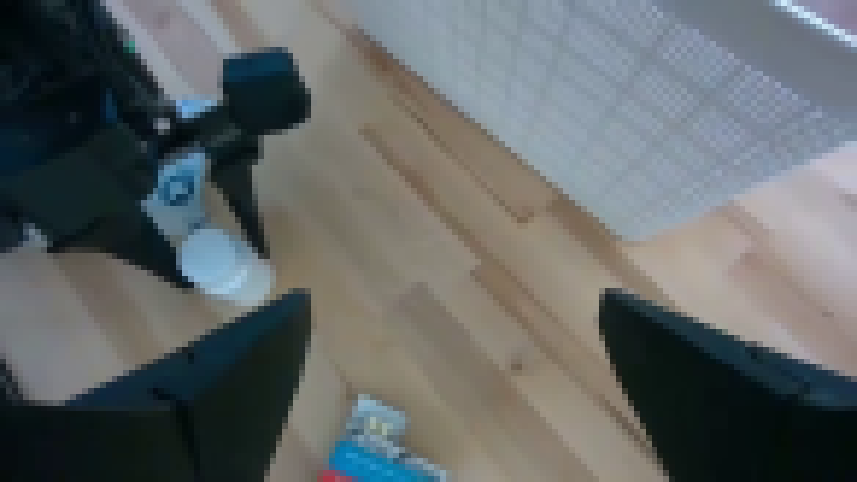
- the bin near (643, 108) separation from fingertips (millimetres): 166
